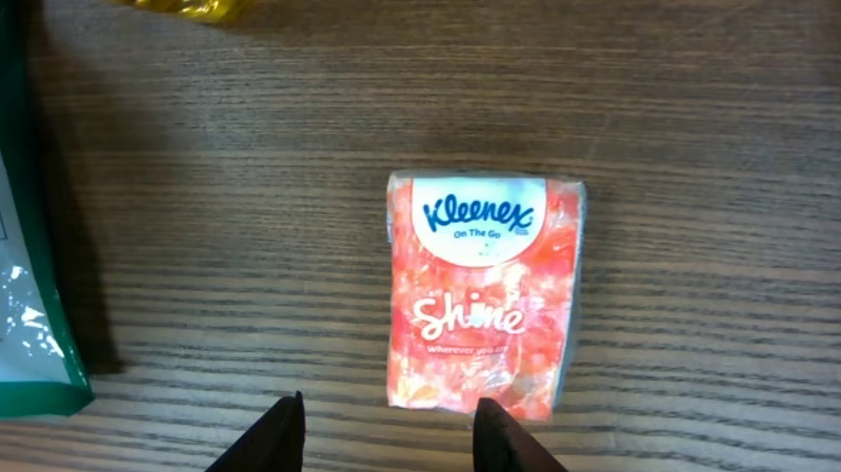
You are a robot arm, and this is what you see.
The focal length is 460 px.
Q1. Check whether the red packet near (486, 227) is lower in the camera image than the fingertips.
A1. No.

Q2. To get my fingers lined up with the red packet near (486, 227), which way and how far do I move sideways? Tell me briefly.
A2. Close to 0.027 m to the right.

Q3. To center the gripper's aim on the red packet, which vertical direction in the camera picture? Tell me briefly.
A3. Up, in its own frame.

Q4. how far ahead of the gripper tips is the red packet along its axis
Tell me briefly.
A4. About 0.048 m, forward only.

